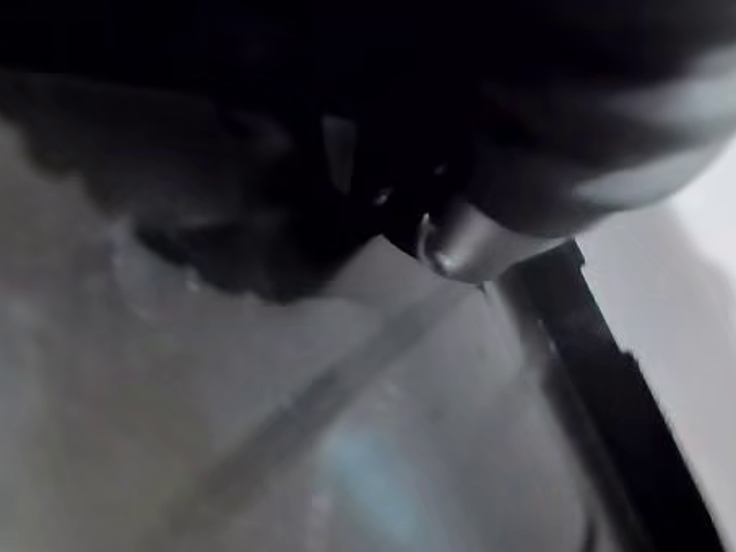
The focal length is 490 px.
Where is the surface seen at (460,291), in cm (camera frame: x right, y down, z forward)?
(2.7, 0.4, 14.7)

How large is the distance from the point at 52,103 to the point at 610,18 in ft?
0.281

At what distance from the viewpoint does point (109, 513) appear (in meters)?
0.071

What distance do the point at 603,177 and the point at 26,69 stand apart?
0.092 metres

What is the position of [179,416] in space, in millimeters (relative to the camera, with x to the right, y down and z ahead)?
(-33, 25, 83)

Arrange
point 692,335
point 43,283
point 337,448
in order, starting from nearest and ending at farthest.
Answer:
point 43,283, point 337,448, point 692,335

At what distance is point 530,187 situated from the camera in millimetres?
63

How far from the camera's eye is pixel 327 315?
0.367 feet

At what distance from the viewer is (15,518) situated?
0.062 m

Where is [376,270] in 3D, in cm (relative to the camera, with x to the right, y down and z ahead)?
(0.2, -0.2, 12.5)

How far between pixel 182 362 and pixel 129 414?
13 mm

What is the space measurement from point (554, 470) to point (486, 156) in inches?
4.78

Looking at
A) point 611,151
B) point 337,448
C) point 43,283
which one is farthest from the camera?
point 337,448

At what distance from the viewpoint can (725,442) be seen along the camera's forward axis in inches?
20.08

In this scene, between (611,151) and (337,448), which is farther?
(337,448)

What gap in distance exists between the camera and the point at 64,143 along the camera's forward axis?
8.2cm

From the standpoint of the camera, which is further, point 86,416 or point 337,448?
point 337,448

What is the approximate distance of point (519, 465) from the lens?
5.57 inches

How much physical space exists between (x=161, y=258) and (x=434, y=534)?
0.279 ft

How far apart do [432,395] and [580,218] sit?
0.072 metres

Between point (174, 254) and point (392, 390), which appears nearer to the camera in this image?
point (174, 254)

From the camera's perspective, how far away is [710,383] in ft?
1.672

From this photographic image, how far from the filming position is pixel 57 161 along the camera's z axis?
8.0 cm
